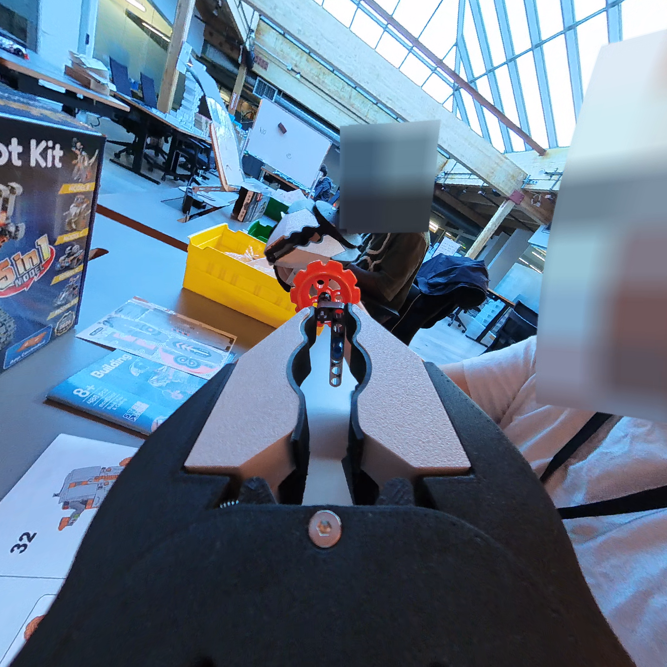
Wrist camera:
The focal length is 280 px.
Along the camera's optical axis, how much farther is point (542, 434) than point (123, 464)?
roughly 11.7 cm
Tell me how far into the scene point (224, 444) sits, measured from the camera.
roughly 6.9 cm
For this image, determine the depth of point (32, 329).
roughly 27.1 cm
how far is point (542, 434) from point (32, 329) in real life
roughly 58.8 cm
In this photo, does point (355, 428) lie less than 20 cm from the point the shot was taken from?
yes
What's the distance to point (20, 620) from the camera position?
roughly 15.8 cm
